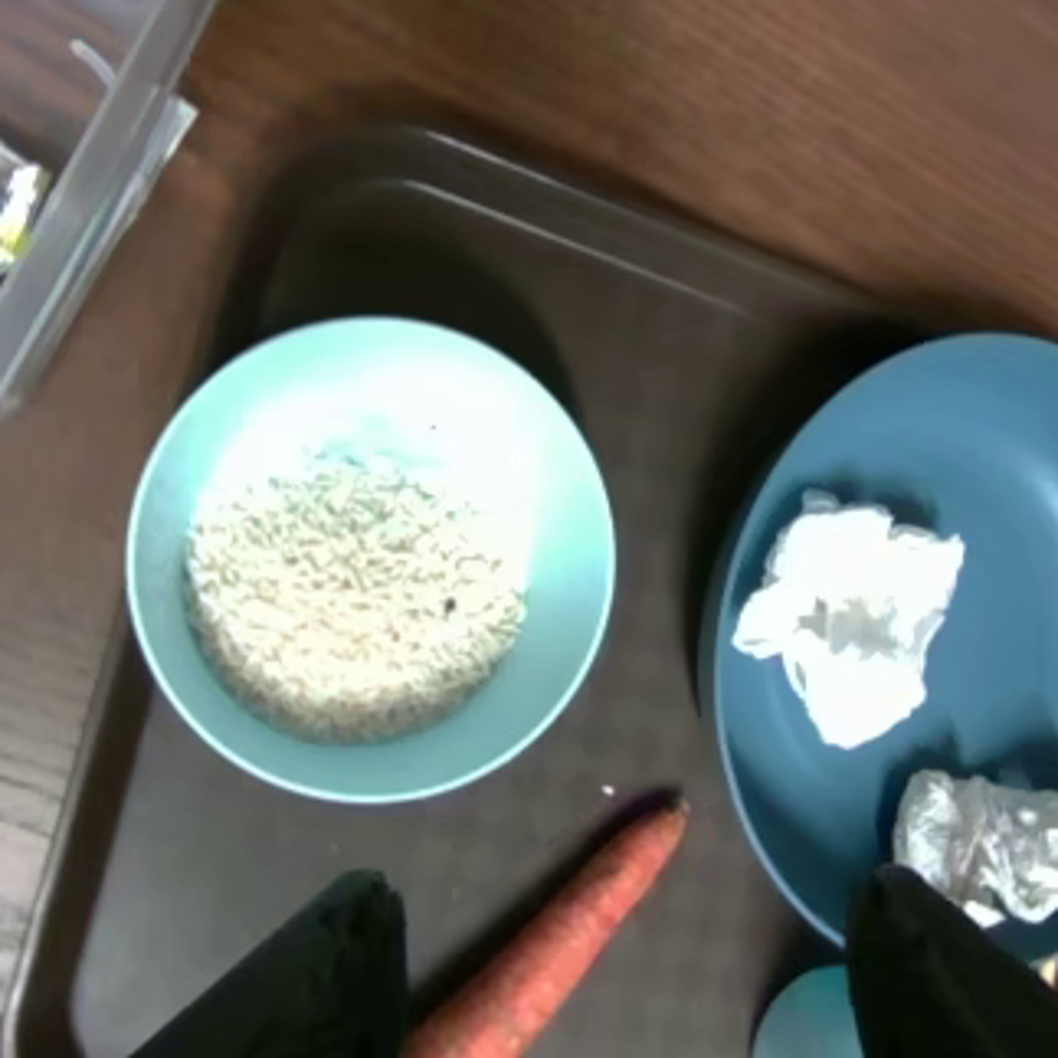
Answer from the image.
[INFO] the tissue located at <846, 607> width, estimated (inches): 2.2
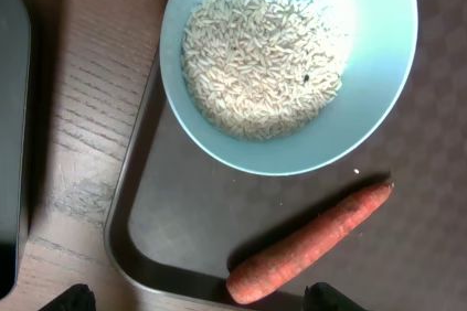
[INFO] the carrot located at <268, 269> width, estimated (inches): 0.9
